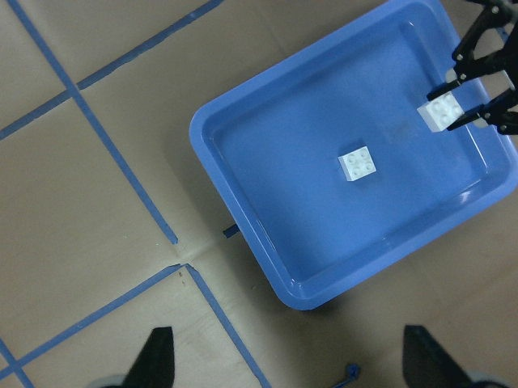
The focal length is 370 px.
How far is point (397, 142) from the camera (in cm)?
46.8
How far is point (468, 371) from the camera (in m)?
0.489
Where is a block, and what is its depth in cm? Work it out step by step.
Position in the image: (357, 163)
Endpoints: (343, 170), (371, 158)
Span in the image = √((371 - 343)² + (170 - 158)²) = 30 px
True span ≈ 3.6 cm
Depth = focal length × true span / span in the image = 370 × 3.6 / 30 = 44.4 cm
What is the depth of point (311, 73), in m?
0.454
